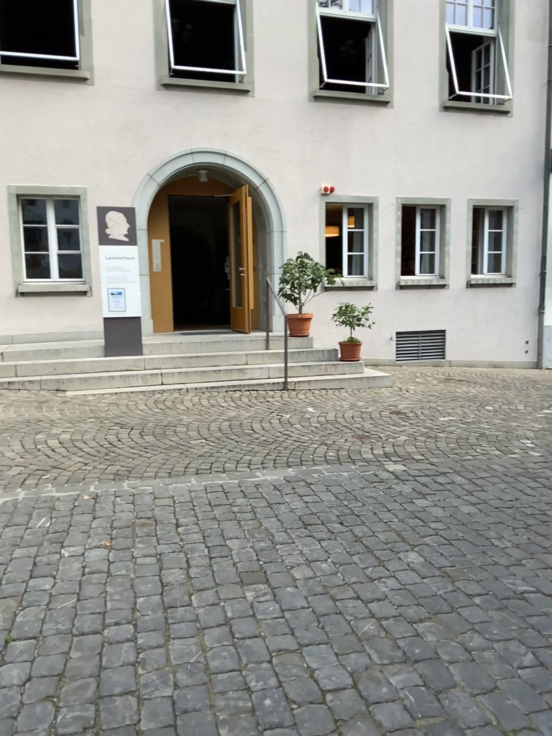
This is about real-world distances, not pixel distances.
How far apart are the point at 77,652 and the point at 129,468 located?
8.08 feet

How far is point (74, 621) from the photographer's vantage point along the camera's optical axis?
252cm

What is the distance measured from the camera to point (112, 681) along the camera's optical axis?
7.01 feet

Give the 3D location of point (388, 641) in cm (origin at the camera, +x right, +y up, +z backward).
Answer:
(44, -108, -240)

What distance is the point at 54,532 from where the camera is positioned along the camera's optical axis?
3.47m

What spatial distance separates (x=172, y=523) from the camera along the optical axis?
143 inches

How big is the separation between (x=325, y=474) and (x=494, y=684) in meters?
2.63

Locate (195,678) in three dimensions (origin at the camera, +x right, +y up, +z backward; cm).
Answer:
(-29, -110, -215)

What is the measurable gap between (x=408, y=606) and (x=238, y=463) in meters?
2.49

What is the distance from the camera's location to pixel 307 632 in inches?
96.6

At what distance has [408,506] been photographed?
4.03m

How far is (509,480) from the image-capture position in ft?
15.2

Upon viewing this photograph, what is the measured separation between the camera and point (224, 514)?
3.81 meters

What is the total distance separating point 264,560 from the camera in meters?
3.13

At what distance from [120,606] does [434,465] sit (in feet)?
10.1

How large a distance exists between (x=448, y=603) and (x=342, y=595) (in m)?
0.47

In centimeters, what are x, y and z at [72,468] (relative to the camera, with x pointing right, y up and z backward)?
(-157, -79, -466)
